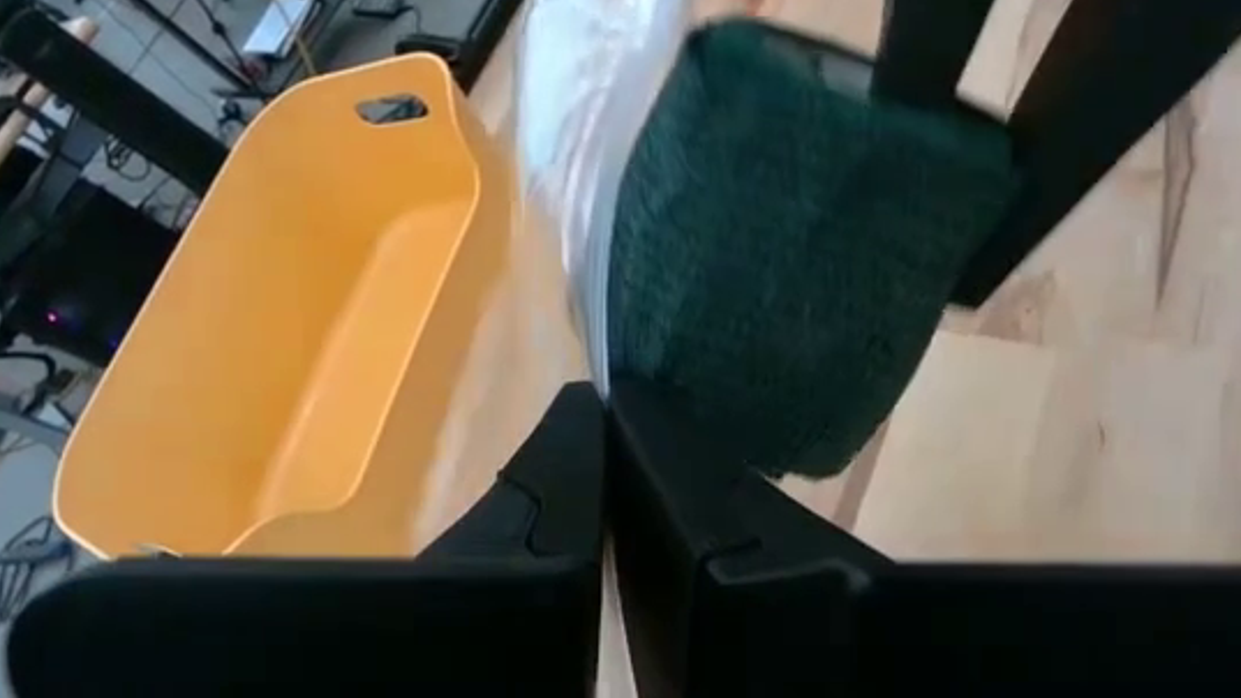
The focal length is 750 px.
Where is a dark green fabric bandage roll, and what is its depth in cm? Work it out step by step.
Position in the image: (814, 199)
Edge pixels: (627, 170), (937, 325)
Apparent span = √((937 − 627)² + (325 − 170)²) = 347 px
Real span ≈ 4.2 cm
Depth = focal length × real span / apparent span = 750 × 4.2 / 347 = 9.1 cm
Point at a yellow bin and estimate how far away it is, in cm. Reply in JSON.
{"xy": [255, 442], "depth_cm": 45.6}
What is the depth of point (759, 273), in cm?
9.0
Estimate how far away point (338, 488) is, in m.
0.43
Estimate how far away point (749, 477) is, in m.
0.07
